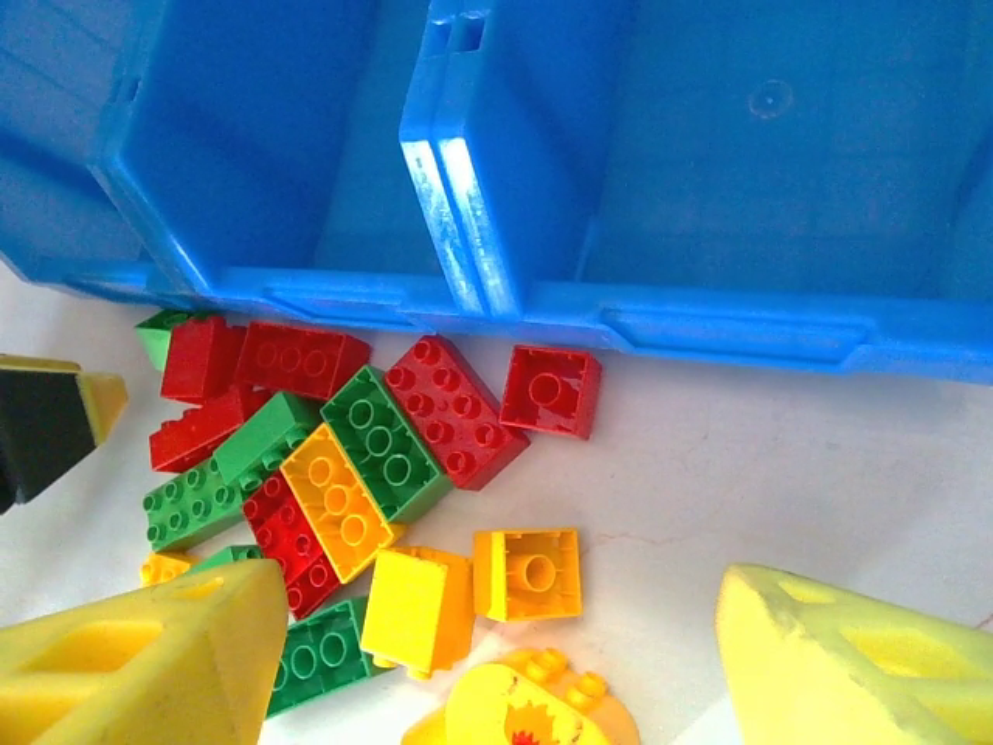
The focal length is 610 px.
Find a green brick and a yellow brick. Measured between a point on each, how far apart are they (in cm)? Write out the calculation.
Green brick: pixel (405, 480), depth: about 25.0 cm
Yellow brick: pixel (419, 613), depth: about 22.5 cm
Gap in the image plane: about 4.6 cm
Depth gap = 25.0 - 22.5 = 2.5 cm
Straight-line distance = sqrt(gap in the image plane^2 + depth gap^2) = sqrt(4.6^2 + 2.5^2) = 5.2 cm
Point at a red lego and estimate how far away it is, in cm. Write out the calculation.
Pixel: (450, 404)
Opposite edges: (406, 354), (498, 471)
Span in pixels = sqrt((498 - 406)^2 + (471 - 354)^2) = 149 px
Physical span: about 6.5 cm
Depth = focal length * physical span / span in pixels = 610 * 6.5 / 149 = 26.6 cm
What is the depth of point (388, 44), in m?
0.34
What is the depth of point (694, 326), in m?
0.19
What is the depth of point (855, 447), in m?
0.21
